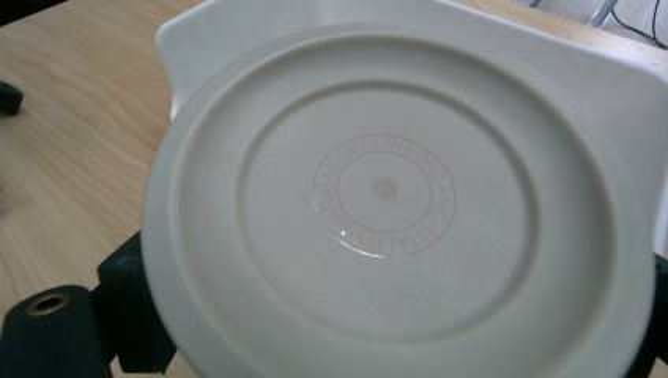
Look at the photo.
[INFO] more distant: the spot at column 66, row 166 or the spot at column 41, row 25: the spot at column 41, row 25
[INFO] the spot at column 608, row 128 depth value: 0.18m
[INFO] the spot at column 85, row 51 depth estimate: 0.32m
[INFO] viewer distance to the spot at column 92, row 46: 0.32m
